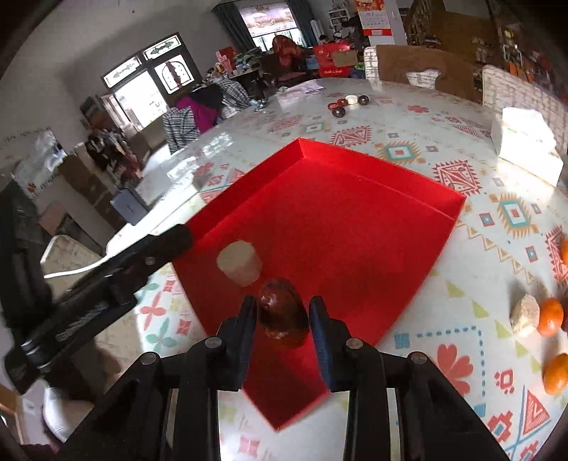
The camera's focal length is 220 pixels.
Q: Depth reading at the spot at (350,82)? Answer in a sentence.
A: It's roughly 22.2 in from the lens.
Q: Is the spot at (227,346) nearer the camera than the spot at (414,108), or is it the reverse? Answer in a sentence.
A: It looks like the spot at (227,346) is nearer.
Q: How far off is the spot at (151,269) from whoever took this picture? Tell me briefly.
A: Somewhere near 4.5 in.
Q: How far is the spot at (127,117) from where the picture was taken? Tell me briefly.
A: Roughly 125.7 in from the viewpoint.
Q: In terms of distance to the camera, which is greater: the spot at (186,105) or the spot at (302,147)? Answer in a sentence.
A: The spot at (186,105) is more distant.
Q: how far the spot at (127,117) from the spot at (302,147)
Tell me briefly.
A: Straight line: 200.5 in.
